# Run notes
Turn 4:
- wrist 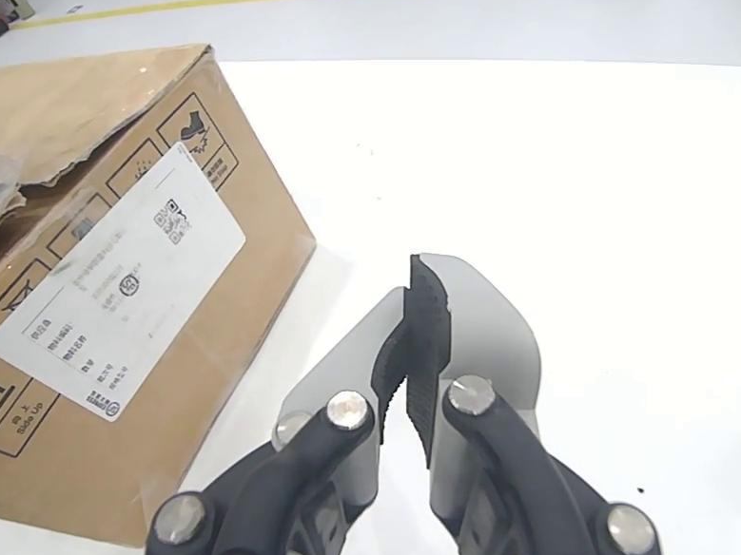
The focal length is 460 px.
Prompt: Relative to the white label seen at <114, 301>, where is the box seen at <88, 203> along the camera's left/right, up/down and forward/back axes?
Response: 0.0 centimetres left, 4.4 centimetres up and 1.8 centimetres back

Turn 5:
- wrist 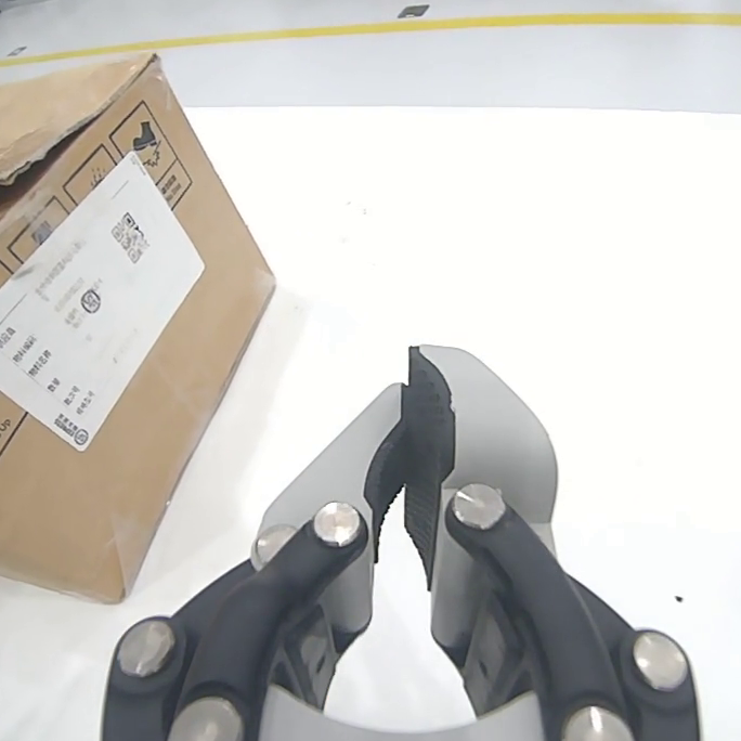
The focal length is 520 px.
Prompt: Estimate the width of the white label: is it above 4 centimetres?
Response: yes

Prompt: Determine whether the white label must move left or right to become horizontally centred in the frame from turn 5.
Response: right

